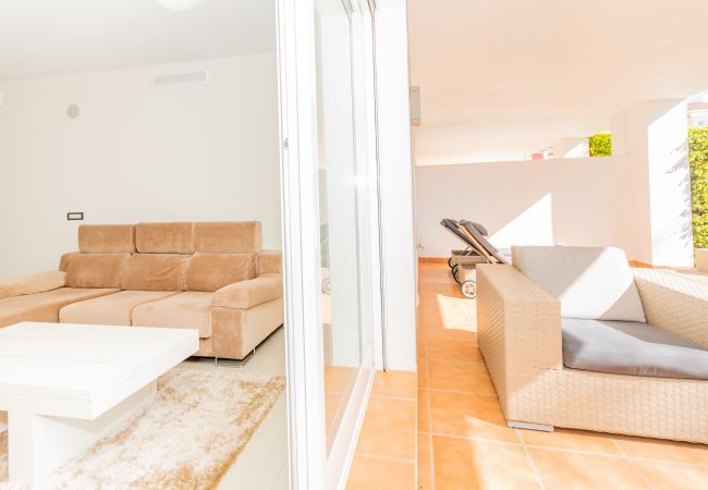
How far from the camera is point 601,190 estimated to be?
6.89m

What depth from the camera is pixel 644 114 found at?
233 inches

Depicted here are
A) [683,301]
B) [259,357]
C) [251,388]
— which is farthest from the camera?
[259,357]

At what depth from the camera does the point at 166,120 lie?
3.84 metres

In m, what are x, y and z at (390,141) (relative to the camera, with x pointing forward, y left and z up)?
(2.07, -0.21, 0.59)

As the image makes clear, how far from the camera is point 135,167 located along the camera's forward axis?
12.9 ft

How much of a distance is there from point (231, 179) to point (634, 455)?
361 centimetres

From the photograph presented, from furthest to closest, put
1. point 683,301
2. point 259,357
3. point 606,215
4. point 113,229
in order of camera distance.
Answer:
1. point 606,215
2. point 113,229
3. point 259,357
4. point 683,301

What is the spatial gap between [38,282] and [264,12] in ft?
10.00

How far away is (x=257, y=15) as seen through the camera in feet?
9.91

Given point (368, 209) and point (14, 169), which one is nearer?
point (368, 209)

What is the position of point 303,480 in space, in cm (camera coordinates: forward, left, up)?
(91, 12, -58)

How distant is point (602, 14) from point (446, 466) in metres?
3.99

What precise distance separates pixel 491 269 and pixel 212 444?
1.86 m

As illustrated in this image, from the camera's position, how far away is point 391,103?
2057 mm

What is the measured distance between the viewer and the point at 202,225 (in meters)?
3.41

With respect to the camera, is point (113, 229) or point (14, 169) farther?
point (14, 169)

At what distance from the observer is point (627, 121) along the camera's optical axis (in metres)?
6.39

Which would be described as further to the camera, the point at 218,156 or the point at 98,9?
the point at 218,156

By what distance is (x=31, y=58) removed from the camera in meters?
3.69

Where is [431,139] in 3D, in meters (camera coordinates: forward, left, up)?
(8.20, -1.74, 2.34)

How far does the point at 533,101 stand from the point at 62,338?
6.39m

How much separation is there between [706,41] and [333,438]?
5513mm
